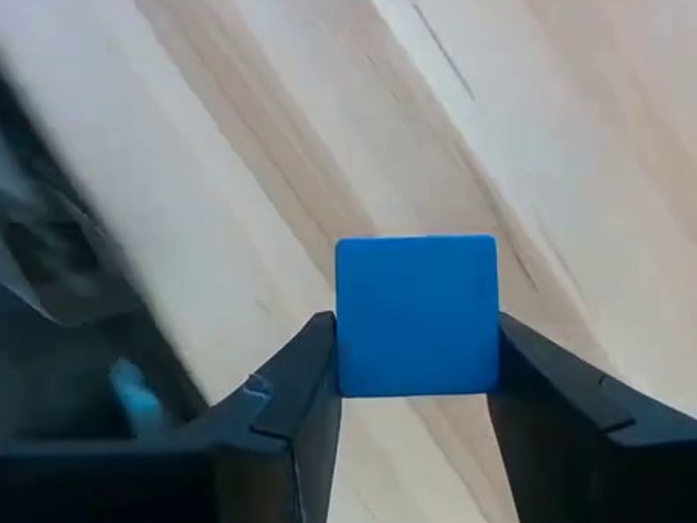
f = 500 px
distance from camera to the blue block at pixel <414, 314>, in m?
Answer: 0.097 m
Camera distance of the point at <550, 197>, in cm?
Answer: 17.1 cm
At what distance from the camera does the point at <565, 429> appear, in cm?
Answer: 6.9 cm
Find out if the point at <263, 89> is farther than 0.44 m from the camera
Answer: no
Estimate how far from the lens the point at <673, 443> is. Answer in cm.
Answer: 4.8 cm
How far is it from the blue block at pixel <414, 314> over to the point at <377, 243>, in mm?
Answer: 16 mm
